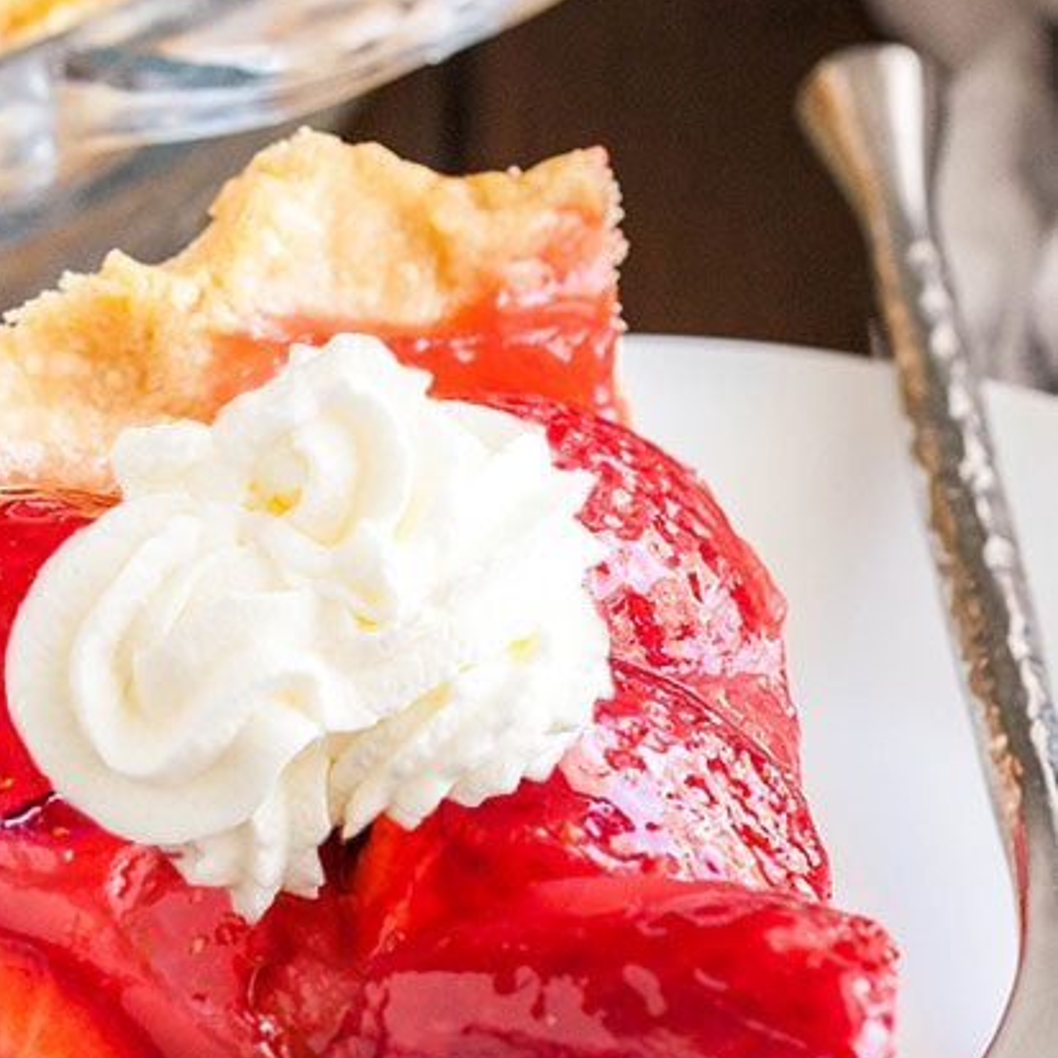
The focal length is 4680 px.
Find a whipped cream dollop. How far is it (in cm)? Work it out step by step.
Location: (311, 623)
Endpoints: (34, 751), (582, 495)
Size in pixels = sqrt((582 - 34)^2 + (751 - 495)^2) = 605 px
True size ≈ 3.9 cm
Distance from the camera = focal length * true size / size in pixels = 4680 * 3.9 / 605 = 30.2 cm
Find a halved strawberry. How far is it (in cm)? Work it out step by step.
Location: (651, 1015)
Endpoints: (370, 979), (887, 1046)
Size in pixels = sqrt((887 - 370)^2 + (1046 - 979)^2) = 521 px
True size ≈ 3.2 cm
Distance from the camera = focal length * true size / size in pixels = 4680 * 3.2 / 521 = 28.7 cm
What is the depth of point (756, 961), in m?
0.29
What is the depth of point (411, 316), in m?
0.35
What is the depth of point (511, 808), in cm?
30.1
